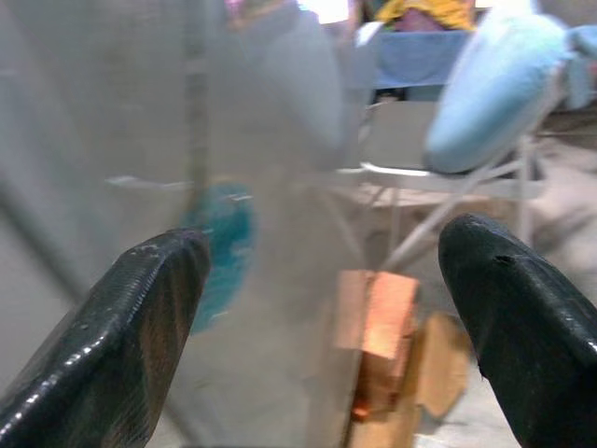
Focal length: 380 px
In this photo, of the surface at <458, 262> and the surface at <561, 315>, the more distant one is the surface at <458, 262>.
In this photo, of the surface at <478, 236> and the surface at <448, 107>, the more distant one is the surface at <448, 107>.
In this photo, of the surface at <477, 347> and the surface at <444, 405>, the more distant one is the surface at <444, 405>.
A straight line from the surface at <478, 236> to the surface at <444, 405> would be 819 millimeters long.
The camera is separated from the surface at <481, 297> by 79 millimeters.
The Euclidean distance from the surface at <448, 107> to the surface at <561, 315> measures 807 millimeters.
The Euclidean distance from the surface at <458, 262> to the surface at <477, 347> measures 19 millimeters.
